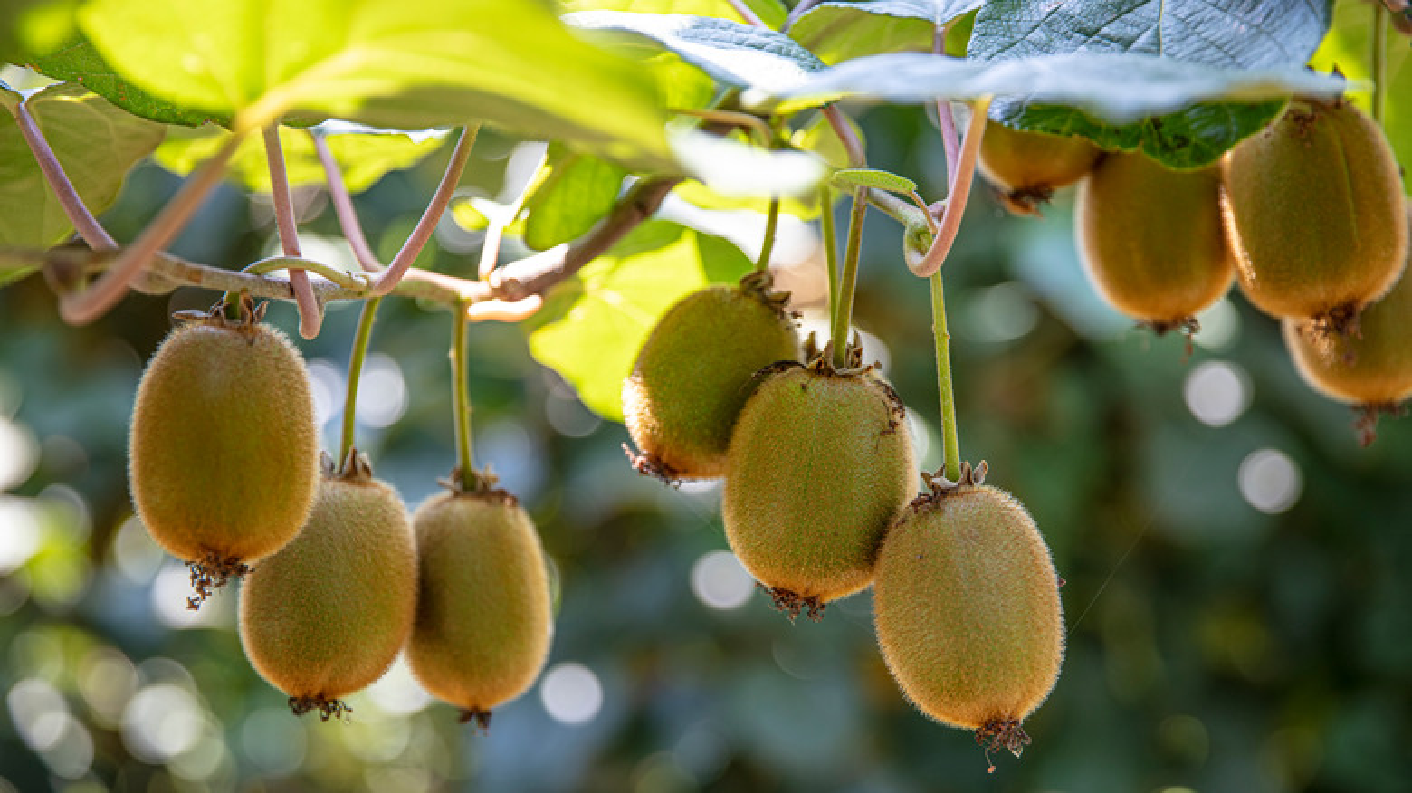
From the image, the width of the hanging kiwi located at <223, 444> is estimated at 4.6 cm.
The estimated width of the kiwi stem located at <290, 234> is 0.5 cm.
Of the hanging kiwi located at <223, 444> and the fruit cluster located at <851, 506>, the bigger one in real life is the fruit cluster.
At full length, the fuzzy brown kiwi located at <971, 611> measures close to 6.5 cm.
